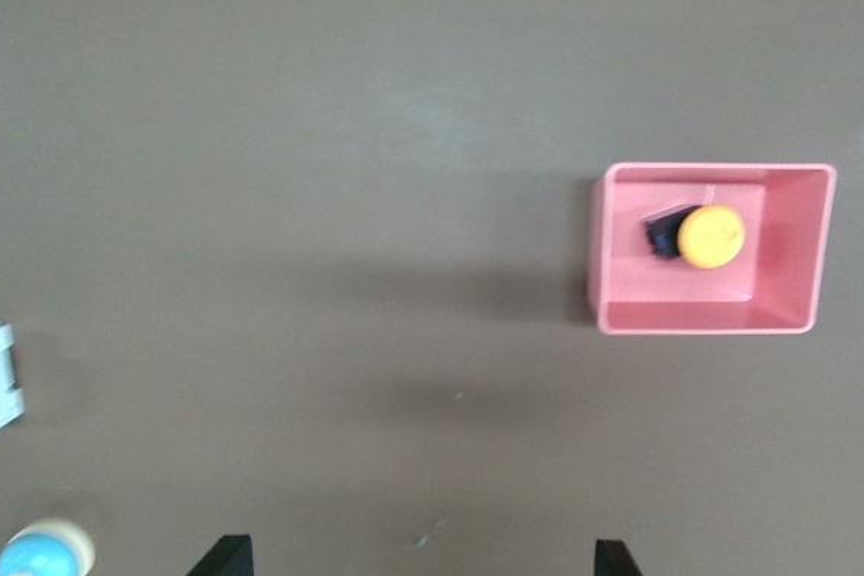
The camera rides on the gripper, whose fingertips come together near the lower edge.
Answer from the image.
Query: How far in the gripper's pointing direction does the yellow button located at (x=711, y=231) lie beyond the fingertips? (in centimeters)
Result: Approximately 20.5 centimeters.
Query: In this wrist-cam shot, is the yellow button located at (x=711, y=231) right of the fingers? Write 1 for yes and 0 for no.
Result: 1
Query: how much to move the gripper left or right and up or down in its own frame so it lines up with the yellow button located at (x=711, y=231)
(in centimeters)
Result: 16.4 centimeters to the right / 10.5 centimeters up.
